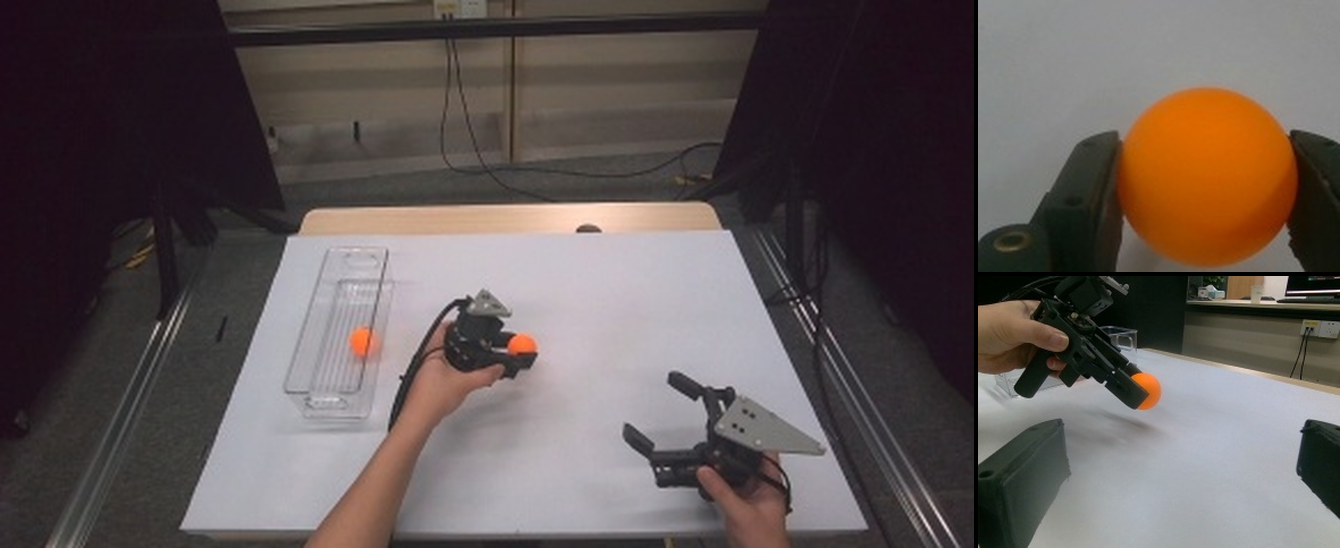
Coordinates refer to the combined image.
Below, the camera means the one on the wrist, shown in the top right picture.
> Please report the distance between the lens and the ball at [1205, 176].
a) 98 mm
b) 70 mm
b
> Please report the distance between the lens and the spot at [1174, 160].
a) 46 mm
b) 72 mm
b
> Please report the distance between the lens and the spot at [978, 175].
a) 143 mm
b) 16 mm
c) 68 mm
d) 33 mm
a
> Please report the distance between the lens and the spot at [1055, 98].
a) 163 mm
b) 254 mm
a
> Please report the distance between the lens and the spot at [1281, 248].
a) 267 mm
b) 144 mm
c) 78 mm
b
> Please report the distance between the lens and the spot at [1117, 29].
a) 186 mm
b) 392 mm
a
